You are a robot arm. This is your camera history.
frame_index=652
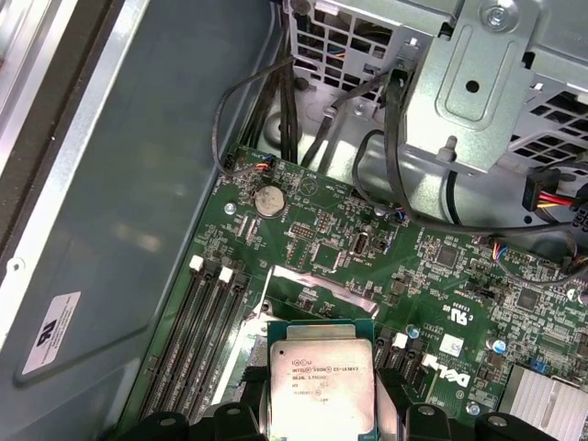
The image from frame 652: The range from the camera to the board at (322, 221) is 244 mm.
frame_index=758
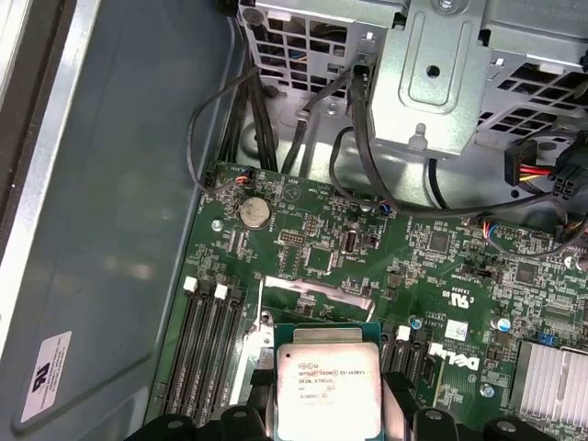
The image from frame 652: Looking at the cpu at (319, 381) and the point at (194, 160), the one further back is the point at (194, 160).
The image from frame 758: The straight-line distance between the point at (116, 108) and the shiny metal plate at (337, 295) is 167 mm.
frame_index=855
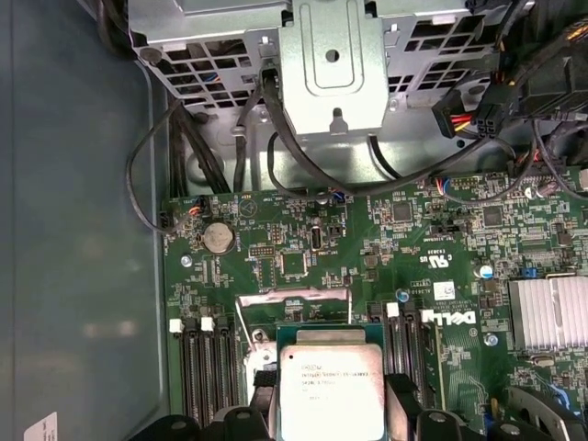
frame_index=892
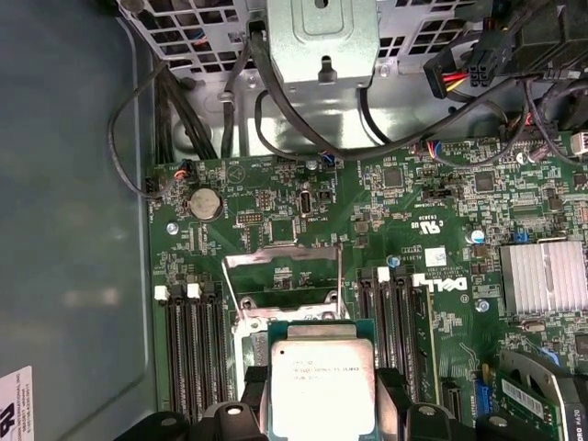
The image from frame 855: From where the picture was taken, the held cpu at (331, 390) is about 146 mm away.
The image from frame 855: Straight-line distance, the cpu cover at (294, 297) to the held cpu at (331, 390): 97 mm.
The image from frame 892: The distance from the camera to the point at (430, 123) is 251 mm.
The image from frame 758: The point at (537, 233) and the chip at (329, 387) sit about 181 mm from each other.
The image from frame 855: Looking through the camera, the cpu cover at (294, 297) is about 241 mm away.
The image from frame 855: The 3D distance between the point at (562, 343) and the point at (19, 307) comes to 281 mm.
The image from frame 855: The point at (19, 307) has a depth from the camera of 127 mm.
